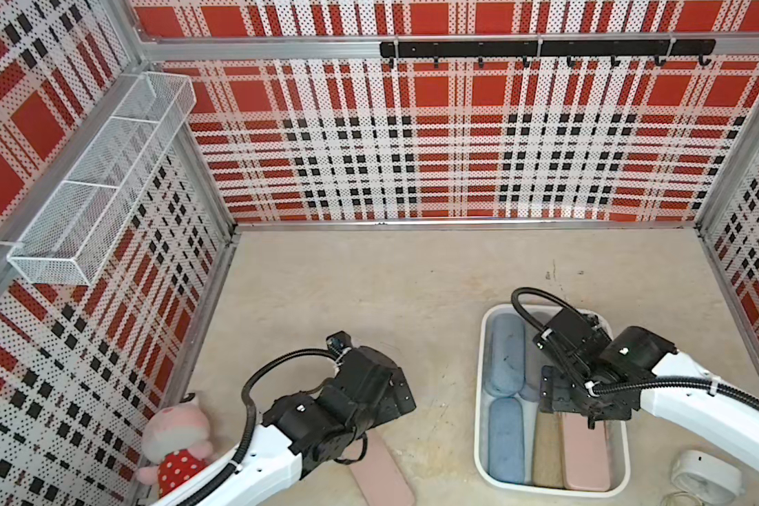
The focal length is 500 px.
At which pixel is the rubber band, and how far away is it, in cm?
(698, 505), 81.4 cm
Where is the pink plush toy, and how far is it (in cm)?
(169, 431), 83.5 cm
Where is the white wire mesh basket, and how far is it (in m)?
(69, 239), 0.698 m
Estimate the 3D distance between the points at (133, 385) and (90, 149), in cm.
42.3
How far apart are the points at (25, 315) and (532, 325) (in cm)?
68.0
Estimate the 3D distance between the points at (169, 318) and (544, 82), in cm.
89.6
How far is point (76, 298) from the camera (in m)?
0.774
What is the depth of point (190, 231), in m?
1.125
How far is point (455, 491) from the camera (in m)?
0.846
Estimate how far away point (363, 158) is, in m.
1.146
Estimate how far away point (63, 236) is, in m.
0.700
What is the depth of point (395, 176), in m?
1.194
